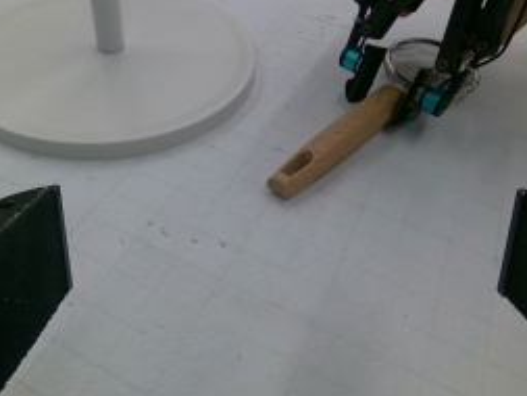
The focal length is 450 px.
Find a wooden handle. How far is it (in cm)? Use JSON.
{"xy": [344, 134], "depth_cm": 27.0}
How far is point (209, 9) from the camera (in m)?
0.38
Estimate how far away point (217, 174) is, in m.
0.26
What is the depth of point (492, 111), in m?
0.33
